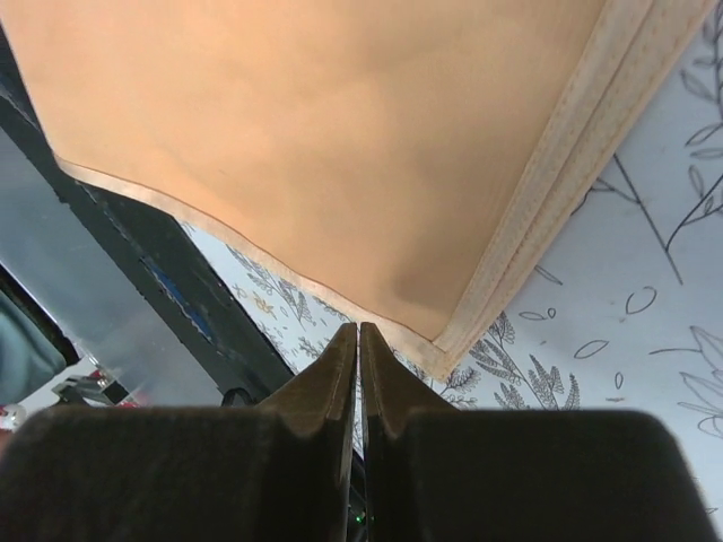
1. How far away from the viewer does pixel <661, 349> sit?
122 mm
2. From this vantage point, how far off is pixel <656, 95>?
89 mm
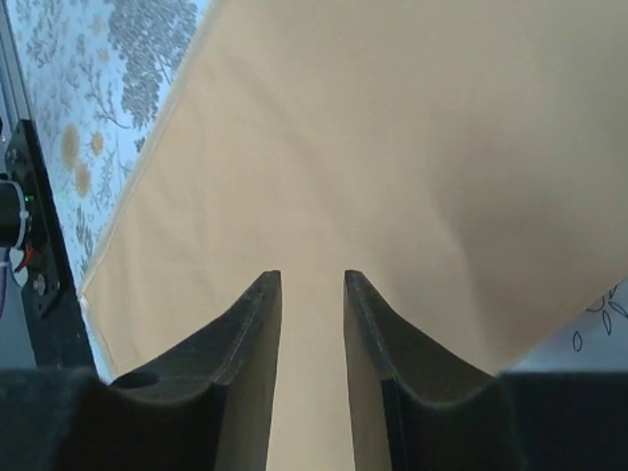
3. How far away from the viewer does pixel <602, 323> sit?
159 mm
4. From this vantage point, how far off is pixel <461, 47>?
189 mm
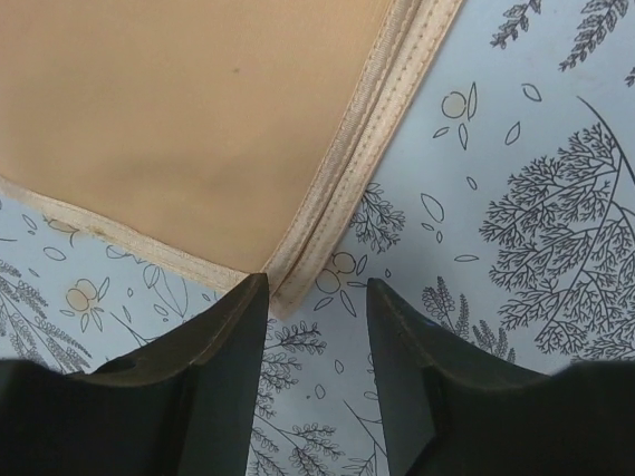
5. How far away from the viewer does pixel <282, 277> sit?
160 mm
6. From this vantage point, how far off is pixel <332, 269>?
155 mm
